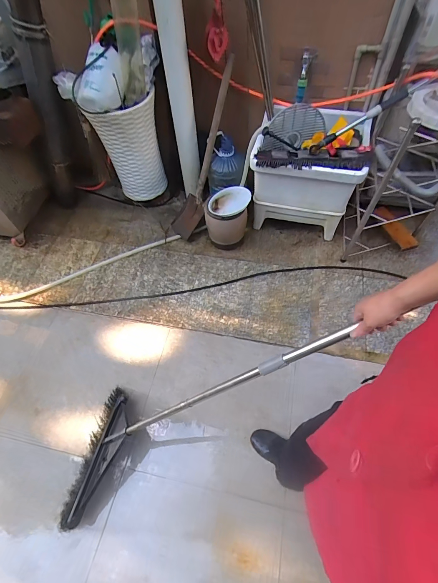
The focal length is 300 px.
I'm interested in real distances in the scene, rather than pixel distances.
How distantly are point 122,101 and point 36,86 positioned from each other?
0.387 m

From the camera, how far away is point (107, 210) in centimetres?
184.9

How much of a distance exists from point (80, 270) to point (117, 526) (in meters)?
1.171

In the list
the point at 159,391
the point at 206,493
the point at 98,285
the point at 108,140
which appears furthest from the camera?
the point at 98,285

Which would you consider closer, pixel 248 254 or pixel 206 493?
pixel 206 493

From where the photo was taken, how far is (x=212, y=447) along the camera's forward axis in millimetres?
1150

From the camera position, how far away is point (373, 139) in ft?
4.637

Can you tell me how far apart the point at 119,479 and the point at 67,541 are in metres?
0.225

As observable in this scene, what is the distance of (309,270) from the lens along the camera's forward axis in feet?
5.129

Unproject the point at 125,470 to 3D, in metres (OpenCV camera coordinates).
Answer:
(-0.365, 0.698, 1.179)

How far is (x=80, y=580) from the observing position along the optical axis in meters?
0.974

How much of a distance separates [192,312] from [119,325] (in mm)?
359

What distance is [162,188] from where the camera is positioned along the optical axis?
1710 millimetres

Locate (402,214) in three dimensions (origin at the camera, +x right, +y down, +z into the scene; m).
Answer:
(0.995, -0.420, 1.643)

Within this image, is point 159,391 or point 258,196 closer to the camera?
point 159,391

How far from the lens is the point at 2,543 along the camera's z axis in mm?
1027

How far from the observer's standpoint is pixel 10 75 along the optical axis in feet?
4.409

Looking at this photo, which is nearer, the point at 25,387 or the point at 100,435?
the point at 100,435

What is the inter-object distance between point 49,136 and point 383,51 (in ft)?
5.131

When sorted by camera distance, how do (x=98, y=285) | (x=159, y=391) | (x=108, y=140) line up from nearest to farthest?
(x=159, y=391) → (x=108, y=140) → (x=98, y=285)

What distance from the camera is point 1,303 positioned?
1557 millimetres

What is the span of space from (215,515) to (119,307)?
0.959 m

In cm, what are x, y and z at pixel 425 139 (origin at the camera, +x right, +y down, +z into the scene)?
(73.6, -54.3, 107.8)
